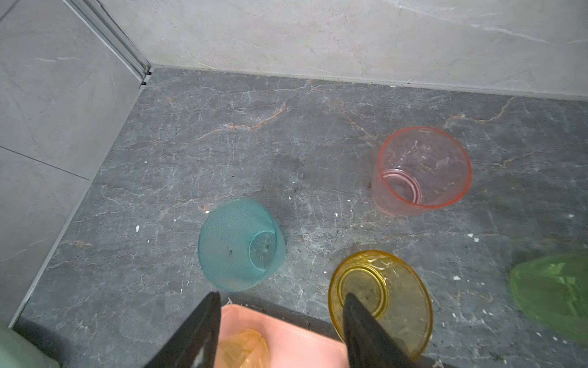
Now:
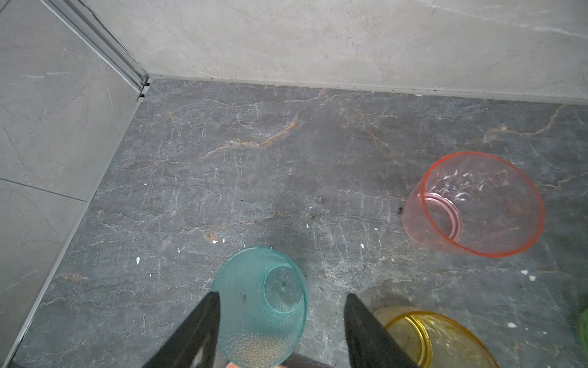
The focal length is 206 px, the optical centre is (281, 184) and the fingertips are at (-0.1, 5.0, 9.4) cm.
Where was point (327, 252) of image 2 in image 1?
[306, 220]
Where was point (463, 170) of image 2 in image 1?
[413, 142]
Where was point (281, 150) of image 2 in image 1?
[270, 133]
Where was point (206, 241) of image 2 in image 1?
[199, 211]
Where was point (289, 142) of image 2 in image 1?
[277, 126]
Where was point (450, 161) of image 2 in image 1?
[402, 135]
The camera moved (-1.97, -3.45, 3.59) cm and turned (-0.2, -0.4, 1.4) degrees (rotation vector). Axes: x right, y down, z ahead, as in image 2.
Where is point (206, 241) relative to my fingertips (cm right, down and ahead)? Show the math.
Same point in image 1: (199, 211)
Lens distortion: small, but non-square pixels can throw off triangulation
Depth ≈ 30.5 cm
Right of the camera ≈ -11.1 cm
Down from the camera ≈ 7.9 cm
From the fingertips = (right, down, depth) - fingertips = (-11.1, 7.9, 30.5) - (-0.1, 5.0, 9.4) = (-11.0, 2.9, 21.1) cm
Between the fingers? no
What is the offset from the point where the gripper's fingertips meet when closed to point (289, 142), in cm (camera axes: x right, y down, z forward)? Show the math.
Same point in image 1: (277, 126)
Lens distortion: small, but non-square pixels can throw off triangulation
Depth ≈ 32.8 cm
Right of the camera ≈ 1.4 cm
Down from the camera ≈ -6.2 cm
From the fingertips = (right, down, depth) - fingertips = (1.4, -6.2, 32.8) - (-0.1, 5.0, 9.4) = (1.5, -11.2, 23.4) cm
Between the fingers? no
